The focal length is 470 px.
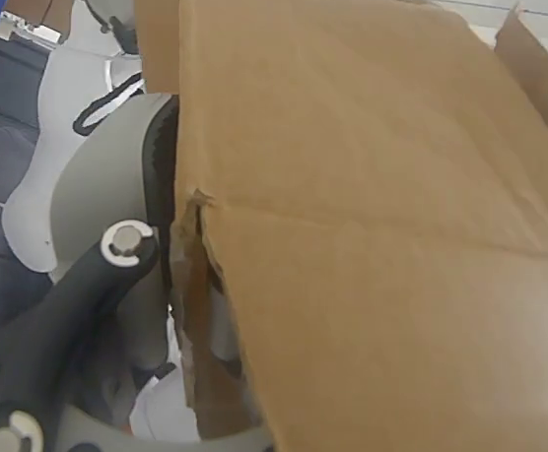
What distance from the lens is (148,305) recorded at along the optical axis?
9.1 cm

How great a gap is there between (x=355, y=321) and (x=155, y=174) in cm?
5.4

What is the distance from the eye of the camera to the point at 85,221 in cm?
10.1

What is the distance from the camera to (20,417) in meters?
0.061

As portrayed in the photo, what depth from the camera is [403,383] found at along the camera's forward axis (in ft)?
0.235

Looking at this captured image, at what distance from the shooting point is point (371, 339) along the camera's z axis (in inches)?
2.91

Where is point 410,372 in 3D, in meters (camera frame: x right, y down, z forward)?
(0.018, 0.020, 0.073)

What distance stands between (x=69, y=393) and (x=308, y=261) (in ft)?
0.136

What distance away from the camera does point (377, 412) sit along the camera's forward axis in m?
0.069

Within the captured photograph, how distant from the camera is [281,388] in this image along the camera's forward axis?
0.223 ft

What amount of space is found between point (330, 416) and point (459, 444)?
0.017 metres

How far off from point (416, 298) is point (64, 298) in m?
0.056

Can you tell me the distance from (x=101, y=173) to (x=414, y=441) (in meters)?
0.076

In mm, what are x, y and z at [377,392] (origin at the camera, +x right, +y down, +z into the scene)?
(14, 22, 70)

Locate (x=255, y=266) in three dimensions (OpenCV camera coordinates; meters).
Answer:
(-0.003, 0.006, 0.076)

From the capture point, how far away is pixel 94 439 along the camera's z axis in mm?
64

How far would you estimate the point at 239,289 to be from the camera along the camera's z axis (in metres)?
0.074
